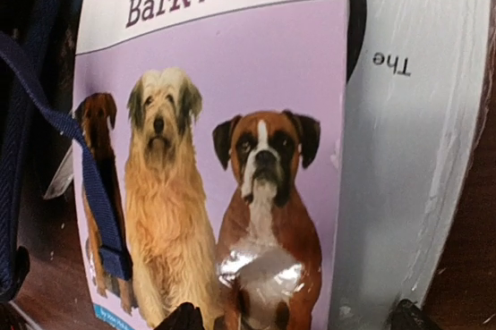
Prompt: Can you see the dog book? Return a boolean.
Response: True

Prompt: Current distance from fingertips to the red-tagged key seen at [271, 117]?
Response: I don't see the red-tagged key anywhere in the frame.

